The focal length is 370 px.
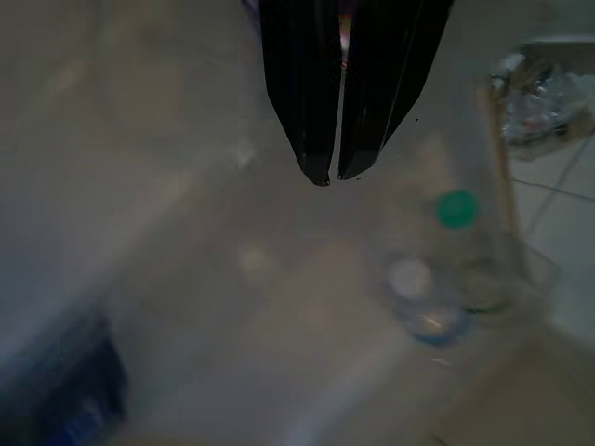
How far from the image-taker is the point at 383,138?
85mm

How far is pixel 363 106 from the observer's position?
7.5 cm

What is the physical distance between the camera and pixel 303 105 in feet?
0.242

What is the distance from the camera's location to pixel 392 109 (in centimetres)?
7.7

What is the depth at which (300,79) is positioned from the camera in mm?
70

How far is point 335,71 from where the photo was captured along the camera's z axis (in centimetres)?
6.9

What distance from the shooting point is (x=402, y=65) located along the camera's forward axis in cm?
6.9
